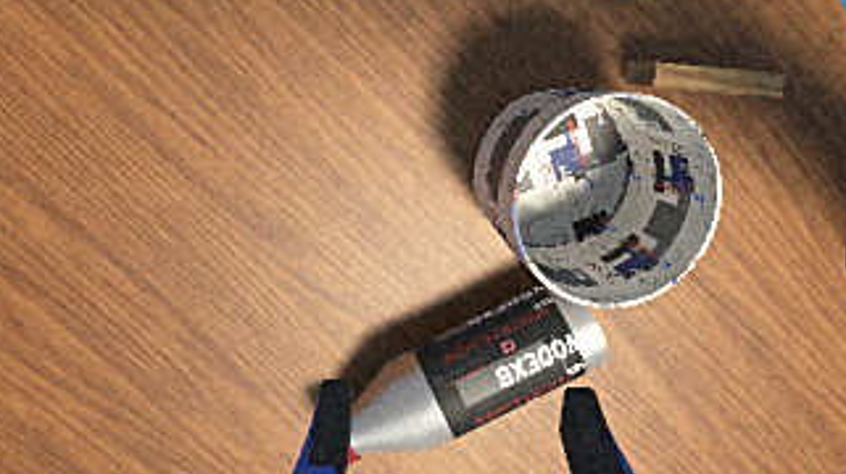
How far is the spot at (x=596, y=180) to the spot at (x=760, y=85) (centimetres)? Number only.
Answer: 10.6
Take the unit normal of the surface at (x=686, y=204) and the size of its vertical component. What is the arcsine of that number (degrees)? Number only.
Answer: 1
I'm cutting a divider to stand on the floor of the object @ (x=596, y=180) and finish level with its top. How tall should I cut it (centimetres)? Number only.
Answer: 9.6
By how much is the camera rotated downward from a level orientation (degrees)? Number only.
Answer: 72
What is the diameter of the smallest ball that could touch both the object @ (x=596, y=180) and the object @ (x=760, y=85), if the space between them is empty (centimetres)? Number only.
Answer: 1.7
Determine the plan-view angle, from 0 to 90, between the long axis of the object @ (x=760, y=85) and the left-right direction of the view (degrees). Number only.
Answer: 5
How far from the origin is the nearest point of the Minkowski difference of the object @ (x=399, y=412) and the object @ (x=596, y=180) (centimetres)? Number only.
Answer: 0.9
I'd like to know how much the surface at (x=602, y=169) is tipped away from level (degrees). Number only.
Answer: 0
